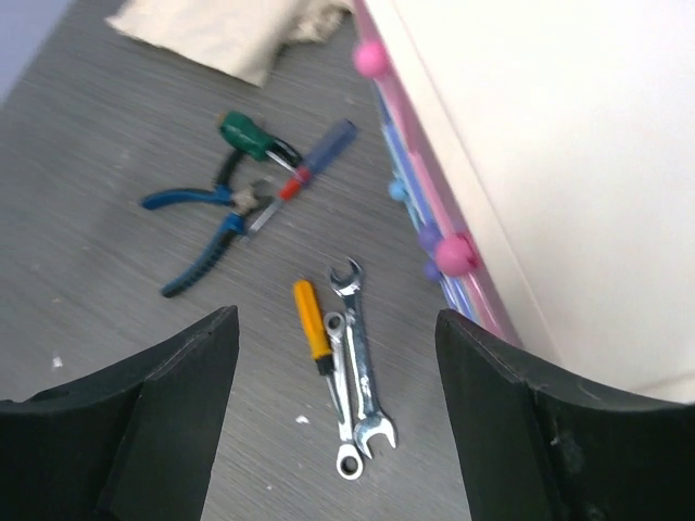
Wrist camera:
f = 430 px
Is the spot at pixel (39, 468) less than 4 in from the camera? yes
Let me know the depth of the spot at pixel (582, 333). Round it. 5 in
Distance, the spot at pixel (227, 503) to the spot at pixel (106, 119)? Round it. 18 in
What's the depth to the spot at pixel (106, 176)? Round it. 20 in
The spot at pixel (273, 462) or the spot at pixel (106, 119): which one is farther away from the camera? the spot at pixel (106, 119)
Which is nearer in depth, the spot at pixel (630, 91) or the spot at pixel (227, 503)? the spot at pixel (630, 91)
